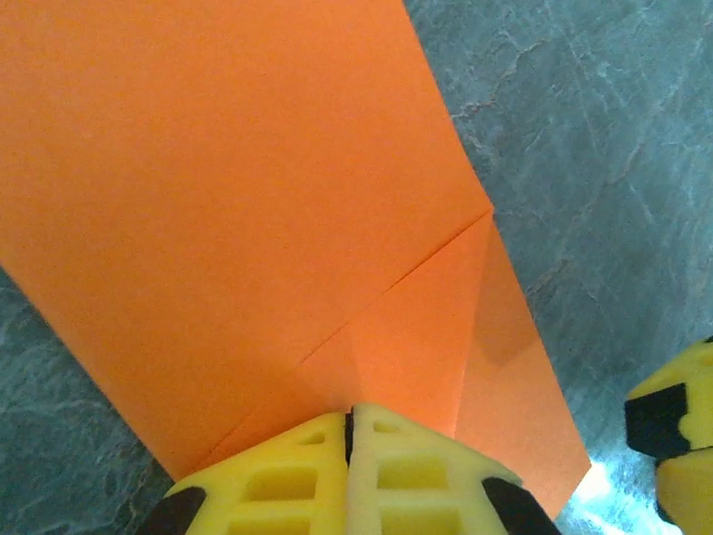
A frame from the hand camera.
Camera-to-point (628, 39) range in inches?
Approximately 6 inches
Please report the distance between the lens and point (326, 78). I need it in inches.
Approximately 4 inches
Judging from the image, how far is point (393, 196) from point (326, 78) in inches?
Approximately 1 inch
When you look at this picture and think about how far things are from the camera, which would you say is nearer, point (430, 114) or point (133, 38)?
Point (133, 38)
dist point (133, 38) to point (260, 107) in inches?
Approximately 1 inch
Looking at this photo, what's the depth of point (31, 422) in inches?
Approximately 3 inches
